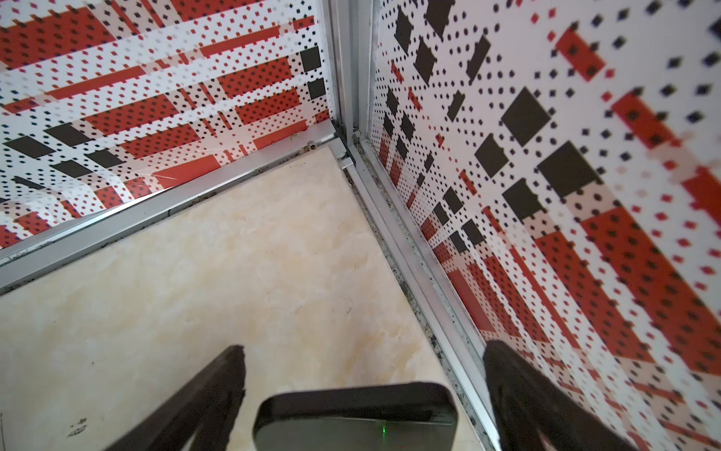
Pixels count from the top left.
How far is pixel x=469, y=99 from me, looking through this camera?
154 millimetres

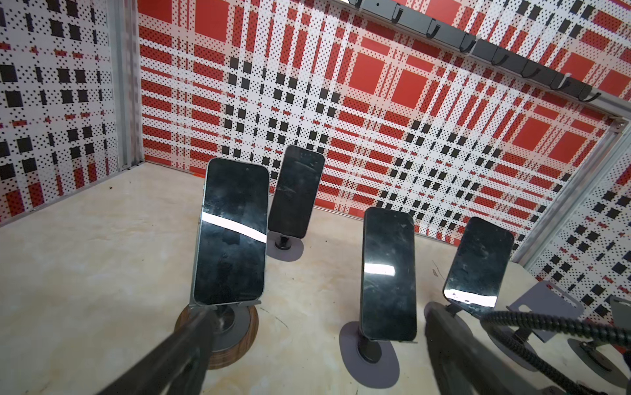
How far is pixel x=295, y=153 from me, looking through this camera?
382 millimetres

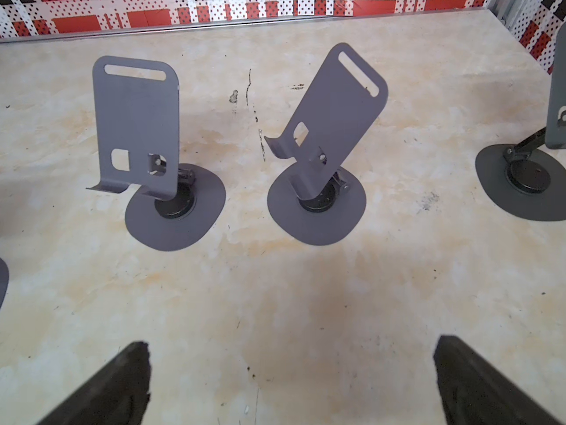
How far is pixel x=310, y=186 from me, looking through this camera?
203 millimetres

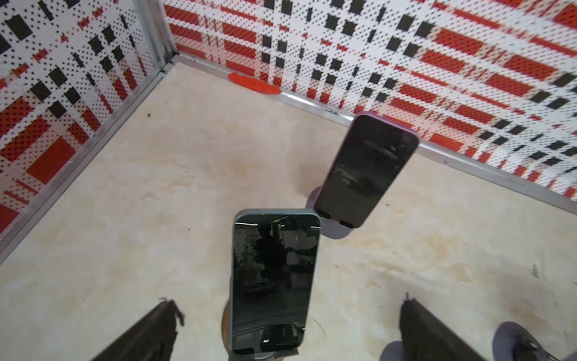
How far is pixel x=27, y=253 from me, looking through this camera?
295 millimetres

